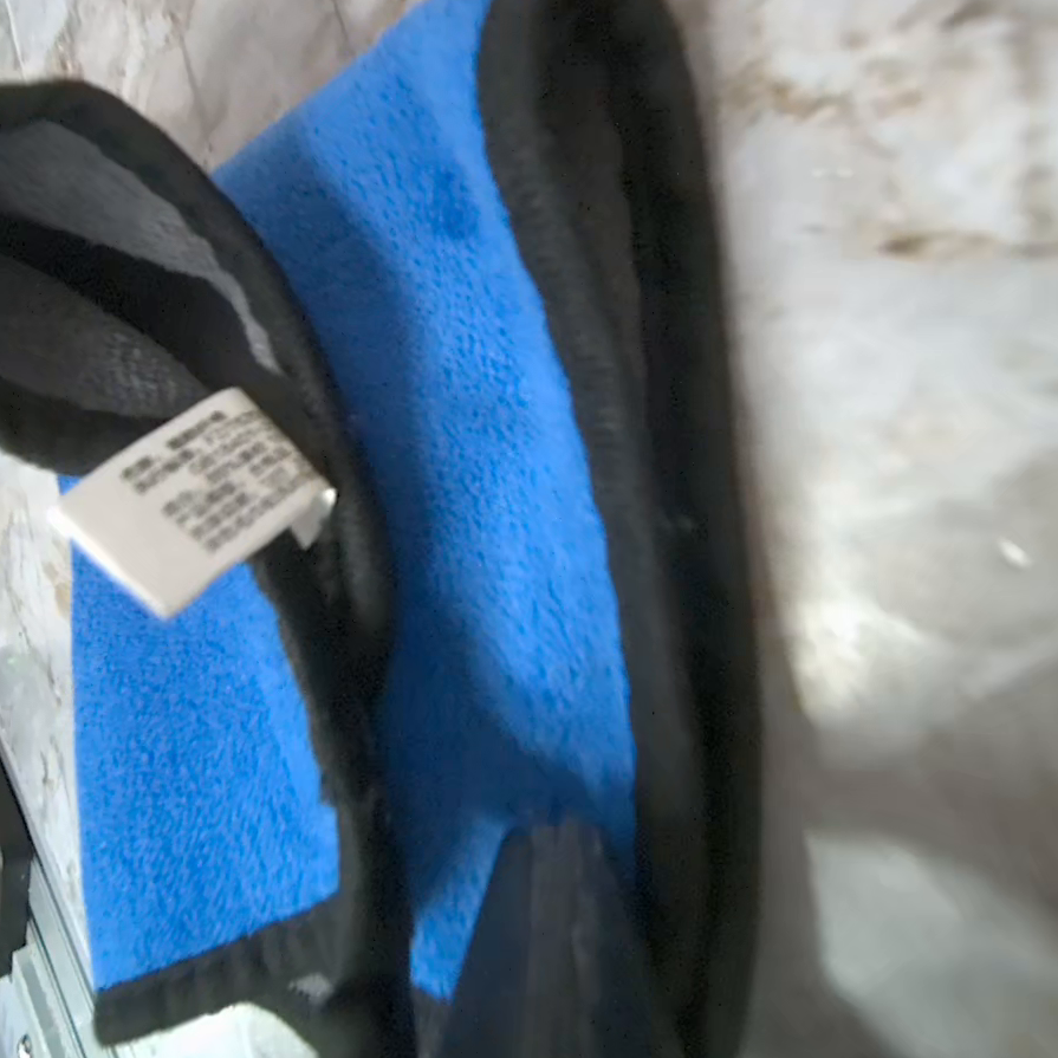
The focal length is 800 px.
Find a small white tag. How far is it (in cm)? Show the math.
Position in the image: (209, 486)
Edges: (105, 569), (294, 446)
Span in the image = √((294 - 105)² + (569 - 446)²) = 225 px
Real span ≈ 2.3 cm
Distance from the camera = focal length · real span / span in the image = 800 · 2.3 / 225 = 8.2 cm
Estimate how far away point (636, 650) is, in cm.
8.3
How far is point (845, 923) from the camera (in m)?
0.082
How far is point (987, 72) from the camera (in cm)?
6.9
